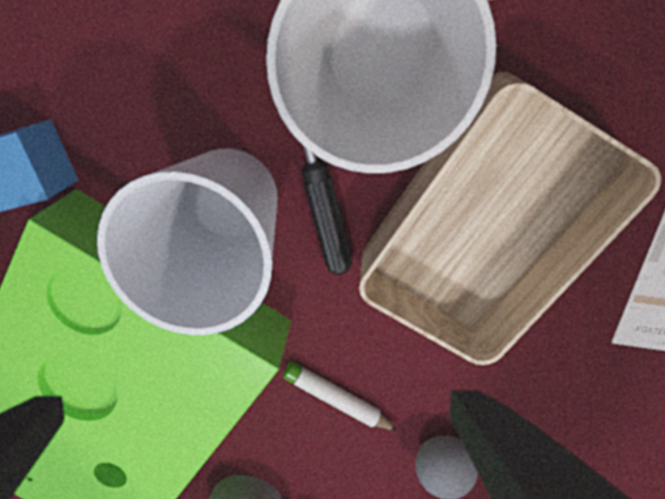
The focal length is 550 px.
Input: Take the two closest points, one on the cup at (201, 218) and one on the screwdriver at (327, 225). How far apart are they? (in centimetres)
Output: 1.7cm
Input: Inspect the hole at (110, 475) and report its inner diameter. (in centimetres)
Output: 2.3cm
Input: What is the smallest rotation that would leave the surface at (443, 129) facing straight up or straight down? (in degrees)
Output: 79°
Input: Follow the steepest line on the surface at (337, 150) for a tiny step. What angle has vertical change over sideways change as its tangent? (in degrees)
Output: 79°
